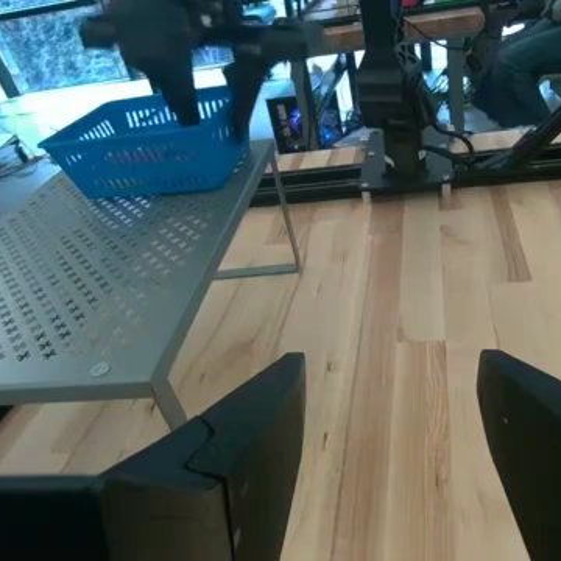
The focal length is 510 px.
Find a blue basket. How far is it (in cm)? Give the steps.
Location: (125, 150)
Endpoints: (55, 158), (231, 136)
Apparent size = sqrt((231 - 55)^2 + (158 - 136)^2) = 177 px
Physical size ≈ 14.9 cm
Distance = focal length * physical size / apparent size = 510 * 14.9 / 177 = 42.9 cm
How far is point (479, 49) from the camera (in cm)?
181.8
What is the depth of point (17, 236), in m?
0.40
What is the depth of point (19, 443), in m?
0.43
